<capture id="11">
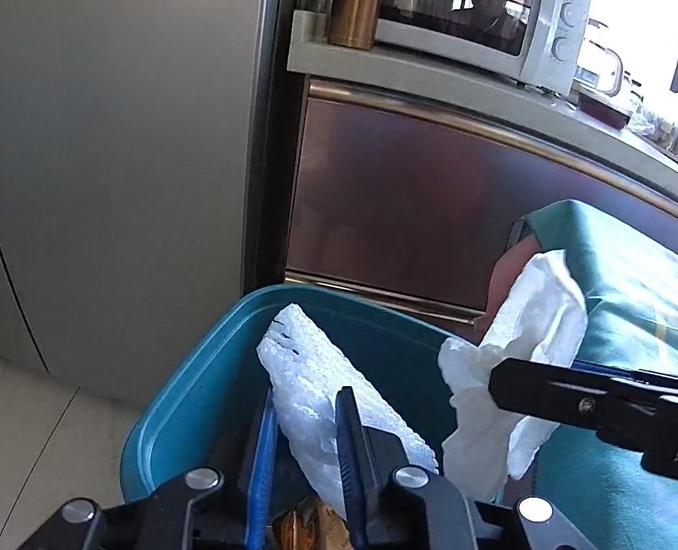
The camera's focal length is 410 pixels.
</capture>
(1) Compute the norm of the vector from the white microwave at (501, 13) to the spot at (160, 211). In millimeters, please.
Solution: 645
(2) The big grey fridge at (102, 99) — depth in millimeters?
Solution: 429
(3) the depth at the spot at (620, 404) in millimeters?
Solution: 100
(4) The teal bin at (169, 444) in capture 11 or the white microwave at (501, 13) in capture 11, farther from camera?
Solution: white microwave
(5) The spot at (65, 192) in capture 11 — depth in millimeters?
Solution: 508
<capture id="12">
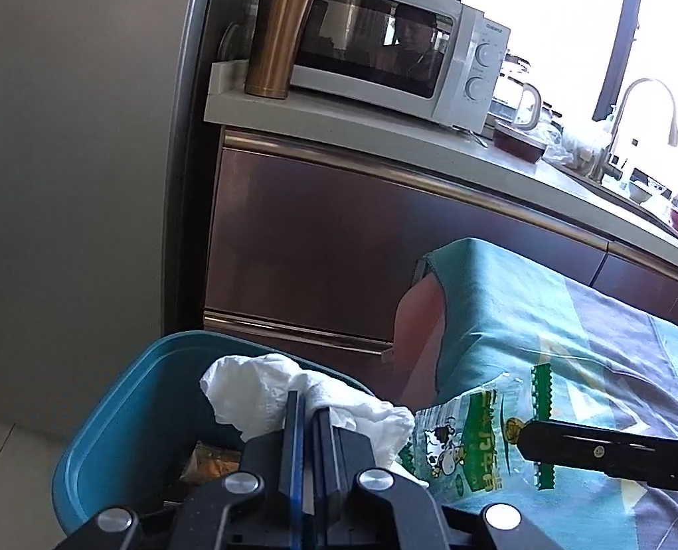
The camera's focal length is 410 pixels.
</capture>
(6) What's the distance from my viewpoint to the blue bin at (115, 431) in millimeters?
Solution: 237
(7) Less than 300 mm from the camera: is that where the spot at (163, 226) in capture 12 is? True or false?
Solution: False.
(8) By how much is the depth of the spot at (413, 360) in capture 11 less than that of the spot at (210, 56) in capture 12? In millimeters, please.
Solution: 230
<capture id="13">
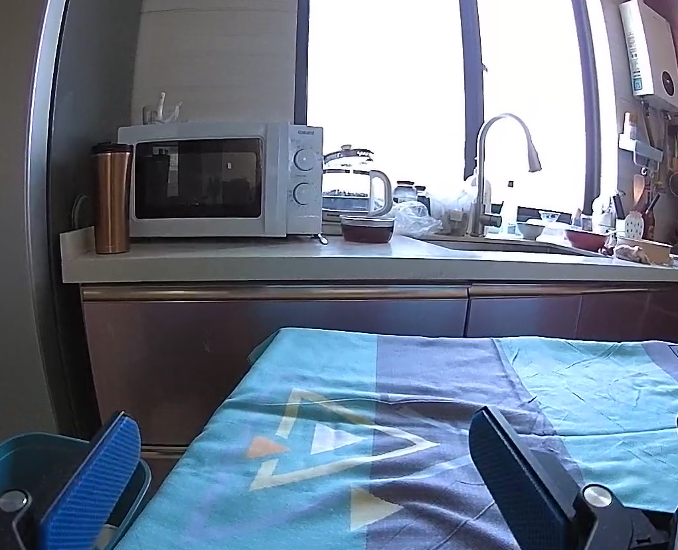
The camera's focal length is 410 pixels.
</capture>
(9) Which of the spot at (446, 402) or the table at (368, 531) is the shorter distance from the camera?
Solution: table at (368, 531)
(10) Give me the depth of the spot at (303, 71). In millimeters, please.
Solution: 1263
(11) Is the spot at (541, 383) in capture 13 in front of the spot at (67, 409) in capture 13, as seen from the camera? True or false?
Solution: True.
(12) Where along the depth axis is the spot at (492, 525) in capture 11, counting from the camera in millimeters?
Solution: 67
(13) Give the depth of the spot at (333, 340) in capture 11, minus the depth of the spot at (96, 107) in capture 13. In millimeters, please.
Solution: -452
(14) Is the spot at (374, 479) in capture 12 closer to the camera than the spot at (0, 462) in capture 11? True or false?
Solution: True.
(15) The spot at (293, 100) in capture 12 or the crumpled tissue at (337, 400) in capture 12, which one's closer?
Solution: crumpled tissue at (337, 400) in capture 12
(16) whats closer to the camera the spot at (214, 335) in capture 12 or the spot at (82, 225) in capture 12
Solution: spot at (214, 335) in capture 12
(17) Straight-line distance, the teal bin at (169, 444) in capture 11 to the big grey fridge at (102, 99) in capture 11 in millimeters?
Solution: 448
